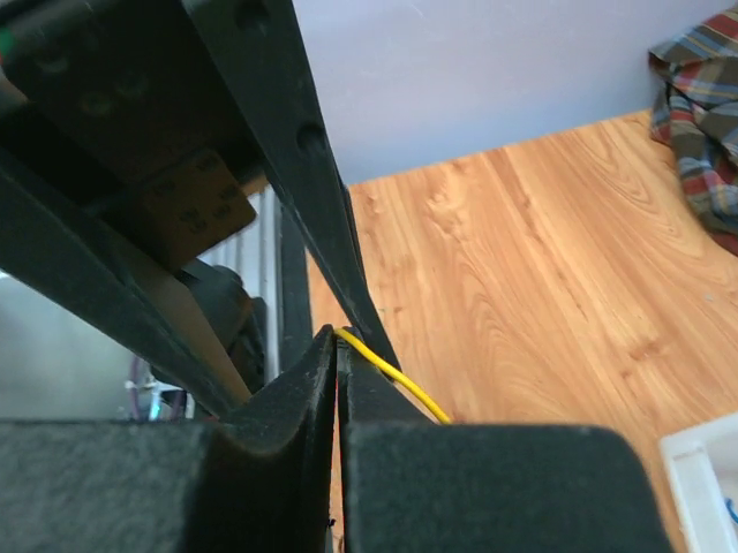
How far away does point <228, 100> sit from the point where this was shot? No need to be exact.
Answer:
13 cm
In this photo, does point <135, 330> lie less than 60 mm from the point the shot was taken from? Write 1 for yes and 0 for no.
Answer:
0
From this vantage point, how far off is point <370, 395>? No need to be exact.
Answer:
9 cm
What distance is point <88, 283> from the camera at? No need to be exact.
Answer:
12 cm
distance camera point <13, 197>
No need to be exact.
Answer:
10 cm
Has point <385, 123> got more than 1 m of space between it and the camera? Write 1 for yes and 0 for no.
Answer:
0
